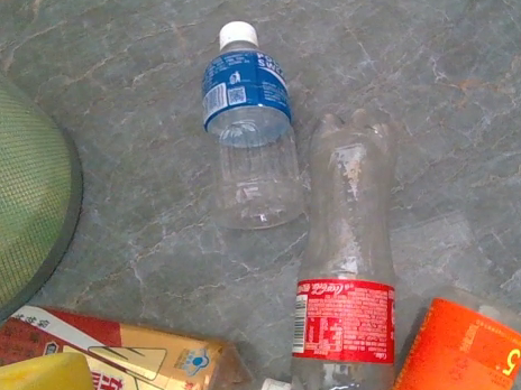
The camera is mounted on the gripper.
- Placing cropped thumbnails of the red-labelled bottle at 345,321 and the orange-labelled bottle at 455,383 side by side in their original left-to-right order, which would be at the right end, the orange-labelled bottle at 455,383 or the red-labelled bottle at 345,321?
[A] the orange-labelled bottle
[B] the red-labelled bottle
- [A] the orange-labelled bottle
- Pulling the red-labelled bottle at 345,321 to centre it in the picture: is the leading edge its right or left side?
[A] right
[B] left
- [B] left
